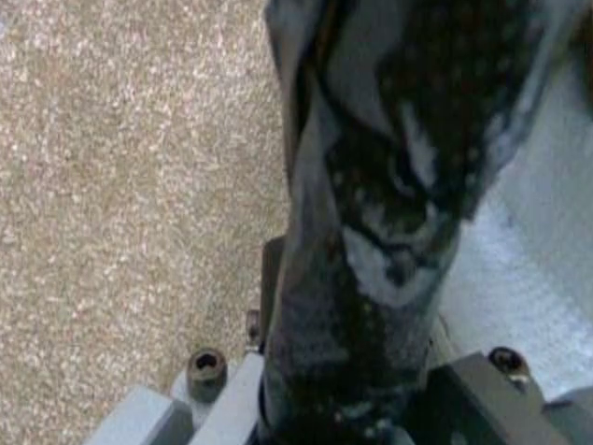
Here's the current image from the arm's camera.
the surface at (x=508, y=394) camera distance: 8 cm
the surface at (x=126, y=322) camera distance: 25 cm
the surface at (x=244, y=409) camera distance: 8 cm
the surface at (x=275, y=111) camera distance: 28 cm
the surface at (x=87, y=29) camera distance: 22 cm
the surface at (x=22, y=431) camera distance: 23 cm
